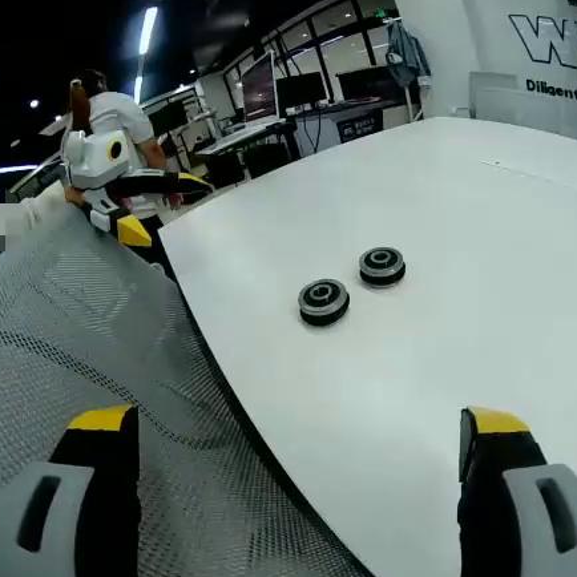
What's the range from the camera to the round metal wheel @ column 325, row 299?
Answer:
9 inches.
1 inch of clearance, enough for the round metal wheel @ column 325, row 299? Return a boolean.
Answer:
False
